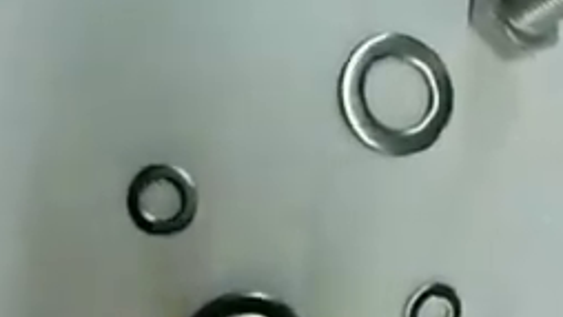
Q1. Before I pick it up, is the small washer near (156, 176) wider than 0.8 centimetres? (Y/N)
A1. Y

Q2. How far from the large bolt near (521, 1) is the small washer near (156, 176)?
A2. My estimate is 11.6 centimetres.

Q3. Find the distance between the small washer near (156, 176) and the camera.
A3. Somewhere near 12.8 centimetres.

